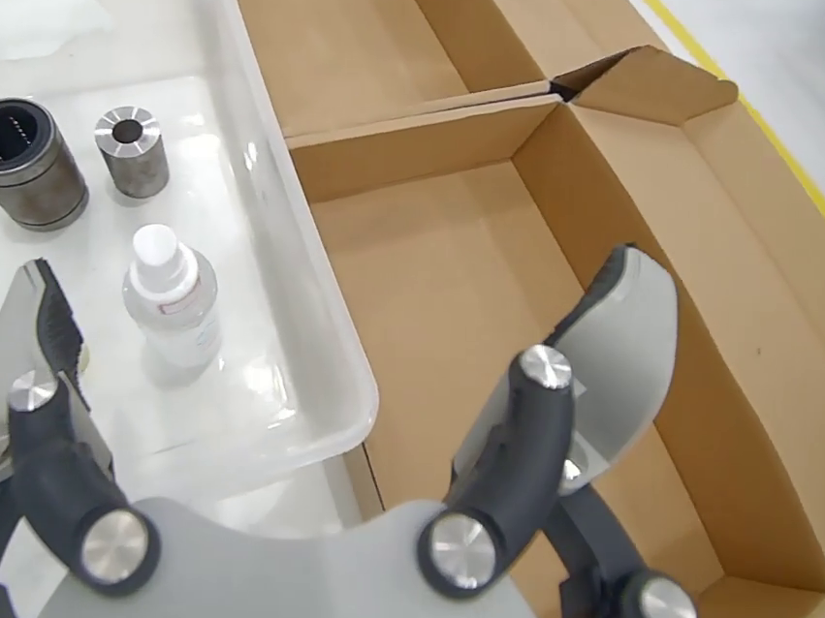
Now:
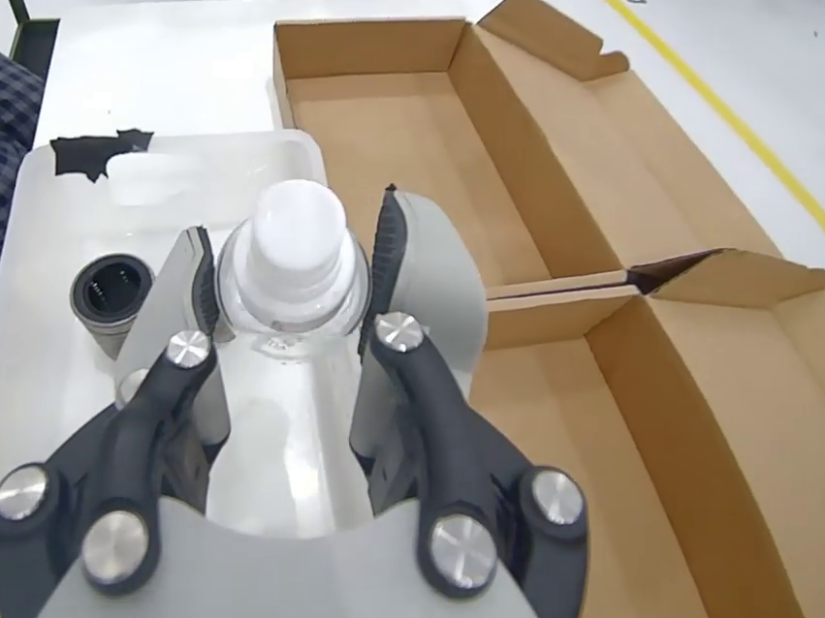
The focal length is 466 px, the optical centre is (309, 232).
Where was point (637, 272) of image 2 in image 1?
[559, 83]
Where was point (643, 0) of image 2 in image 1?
out of view
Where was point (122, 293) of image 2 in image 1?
[18, 142]
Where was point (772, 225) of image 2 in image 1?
hidden
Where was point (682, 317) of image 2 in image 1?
[603, 124]
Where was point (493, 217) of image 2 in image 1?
[419, 54]
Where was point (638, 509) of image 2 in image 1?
[568, 304]
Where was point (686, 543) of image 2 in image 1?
hidden
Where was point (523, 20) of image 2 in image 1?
out of view
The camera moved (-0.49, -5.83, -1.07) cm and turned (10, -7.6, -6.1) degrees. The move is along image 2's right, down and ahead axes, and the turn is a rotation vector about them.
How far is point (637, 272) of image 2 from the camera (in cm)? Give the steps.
Same point in image 1: (559, 83)
Lens distortion: too large to triangulate
Estimated depth ≈ 31.5 cm
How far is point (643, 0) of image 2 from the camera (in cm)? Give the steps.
Same point in image 1: out of view, so can't triangulate
Estimated depth ≈ 207.8 cm
